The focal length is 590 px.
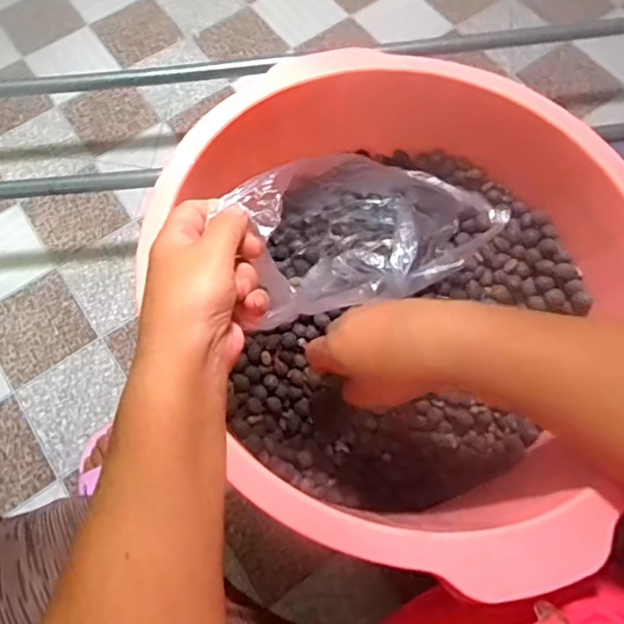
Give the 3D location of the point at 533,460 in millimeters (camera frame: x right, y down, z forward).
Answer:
(163, 109, 489)

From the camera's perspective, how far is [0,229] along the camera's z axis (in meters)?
0.900

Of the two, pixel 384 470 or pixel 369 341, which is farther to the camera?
pixel 384 470

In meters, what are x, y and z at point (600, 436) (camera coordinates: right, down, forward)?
(0.156, 0.066, 0.361)

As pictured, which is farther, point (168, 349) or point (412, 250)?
point (412, 250)

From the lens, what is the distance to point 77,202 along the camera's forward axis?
929mm

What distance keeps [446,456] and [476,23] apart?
0.901m

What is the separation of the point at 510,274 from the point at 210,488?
31.6 centimetres

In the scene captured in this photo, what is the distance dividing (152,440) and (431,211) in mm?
345

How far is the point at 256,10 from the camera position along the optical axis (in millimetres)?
1083

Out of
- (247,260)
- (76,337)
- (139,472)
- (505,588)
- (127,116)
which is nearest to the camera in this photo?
(139,472)

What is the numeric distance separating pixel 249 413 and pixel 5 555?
0.225 m

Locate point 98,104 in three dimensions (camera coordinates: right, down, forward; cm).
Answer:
(-38.3, -37.3, 99.6)

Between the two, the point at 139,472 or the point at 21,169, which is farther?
the point at 21,169

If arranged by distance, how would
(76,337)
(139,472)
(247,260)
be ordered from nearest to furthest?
(139,472), (247,260), (76,337)

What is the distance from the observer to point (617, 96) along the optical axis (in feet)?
3.490

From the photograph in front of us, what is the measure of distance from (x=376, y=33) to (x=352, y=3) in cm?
10.2

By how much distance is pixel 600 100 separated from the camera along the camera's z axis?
1068 millimetres

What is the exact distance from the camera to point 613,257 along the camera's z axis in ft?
1.506

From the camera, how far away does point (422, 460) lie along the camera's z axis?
1.785 feet

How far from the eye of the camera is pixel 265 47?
1054 millimetres

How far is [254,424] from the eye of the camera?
537 millimetres

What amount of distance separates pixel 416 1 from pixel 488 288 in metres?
0.806
